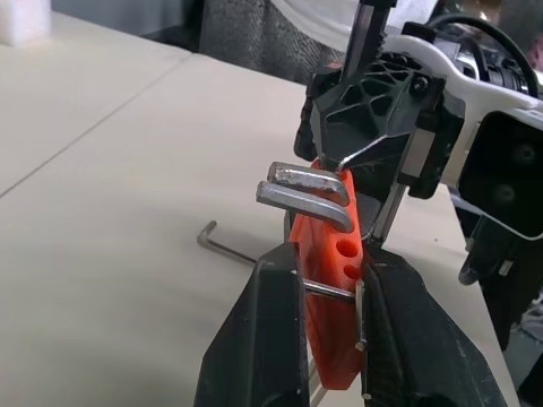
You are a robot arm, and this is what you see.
Please report the distance between the lens and the point at (370, 123).
Answer:
128 millimetres
How far away does the loose hex key at pixel (206, 241) sit from the point where this was shot?
Answer:
326 millimetres
For this image, determine the depth of the point at (510, 241).
Answer:
202 millimetres
How do the point at (378, 110) and the hex key holder at pixel (332, 271) compare, which is closer to the camera?
Answer:
the hex key holder at pixel (332, 271)
